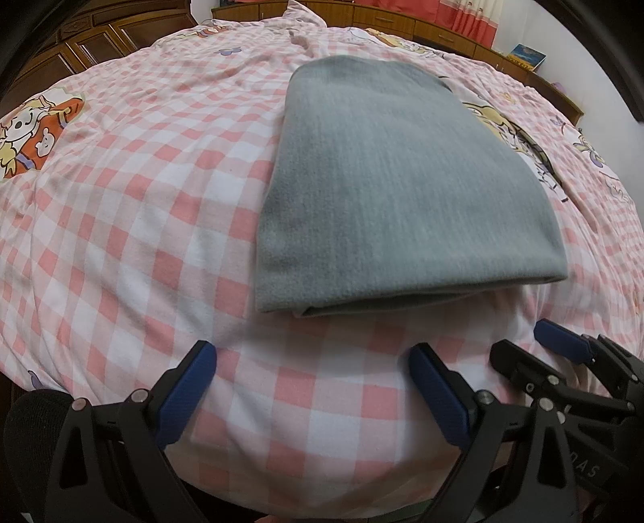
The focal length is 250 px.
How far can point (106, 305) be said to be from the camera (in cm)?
9.5

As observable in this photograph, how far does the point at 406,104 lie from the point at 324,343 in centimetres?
15.4

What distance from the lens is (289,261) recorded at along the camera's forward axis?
0.085 meters

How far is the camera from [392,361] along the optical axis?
10.2 centimetres

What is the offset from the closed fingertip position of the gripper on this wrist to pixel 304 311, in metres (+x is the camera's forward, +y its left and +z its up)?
(-0.037, 0.003, 0.020)

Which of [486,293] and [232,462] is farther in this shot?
[486,293]

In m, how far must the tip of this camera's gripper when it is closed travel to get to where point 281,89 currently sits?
0.276

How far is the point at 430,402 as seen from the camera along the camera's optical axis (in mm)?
83

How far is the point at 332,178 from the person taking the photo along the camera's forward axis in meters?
0.086

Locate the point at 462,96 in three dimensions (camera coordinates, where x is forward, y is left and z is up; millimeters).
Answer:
(270, -250, 296)

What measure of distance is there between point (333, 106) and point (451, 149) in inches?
2.60

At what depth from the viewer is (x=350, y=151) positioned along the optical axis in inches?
3.48

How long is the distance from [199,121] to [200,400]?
0.672ft

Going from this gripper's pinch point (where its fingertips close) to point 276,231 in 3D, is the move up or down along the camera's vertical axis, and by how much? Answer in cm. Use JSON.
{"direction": "up", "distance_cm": 5.1}

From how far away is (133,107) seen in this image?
0.205 metres

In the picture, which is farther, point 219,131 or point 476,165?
point 219,131

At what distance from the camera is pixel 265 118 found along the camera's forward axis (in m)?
0.169

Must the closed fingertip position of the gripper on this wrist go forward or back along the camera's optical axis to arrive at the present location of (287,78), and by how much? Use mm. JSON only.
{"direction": "forward", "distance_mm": 123}

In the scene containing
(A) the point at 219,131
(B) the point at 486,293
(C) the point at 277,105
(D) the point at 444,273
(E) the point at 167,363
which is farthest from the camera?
(C) the point at 277,105

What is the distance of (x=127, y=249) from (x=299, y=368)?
106mm

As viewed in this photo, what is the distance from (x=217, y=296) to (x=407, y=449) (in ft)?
0.367

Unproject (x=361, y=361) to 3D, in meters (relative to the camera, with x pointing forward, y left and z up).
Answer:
(0.101, -0.021, -0.038)

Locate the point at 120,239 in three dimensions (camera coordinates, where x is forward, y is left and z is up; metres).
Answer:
(0.103, 0.103, 0.019)

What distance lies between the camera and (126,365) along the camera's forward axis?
0.089m

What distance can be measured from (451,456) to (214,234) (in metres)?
0.162

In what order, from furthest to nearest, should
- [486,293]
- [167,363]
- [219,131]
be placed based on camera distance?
[219,131], [486,293], [167,363]
